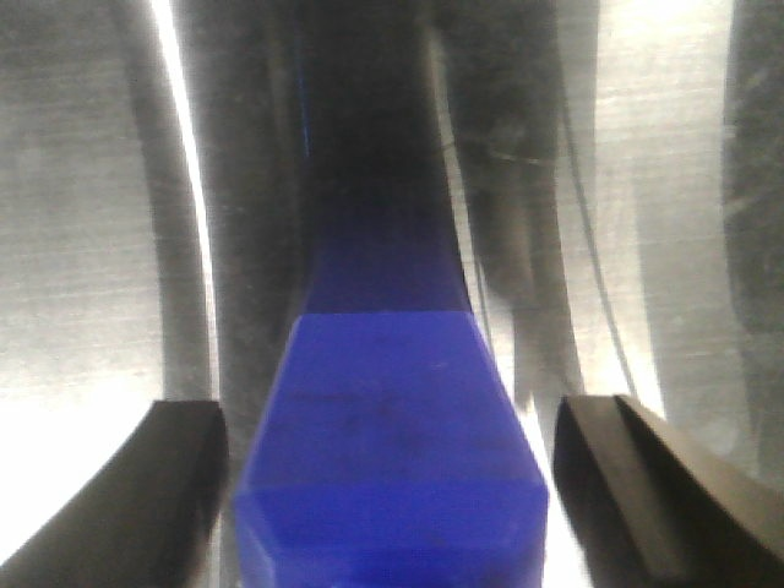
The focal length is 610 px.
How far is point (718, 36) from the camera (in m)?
0.138
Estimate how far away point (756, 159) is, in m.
0.146
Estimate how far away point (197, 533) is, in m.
0.091
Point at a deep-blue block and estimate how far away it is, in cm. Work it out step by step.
Pixel: (390, 474)
Edge pixels: (252, 449), (528, 449)
Size in the image = 528 − 252 = 276 px
True size ≈ 4.4 cm
Depth = focal length × true size ÷ size in the image = 610 × 4.4 ÷ 276 = 9.7 cm
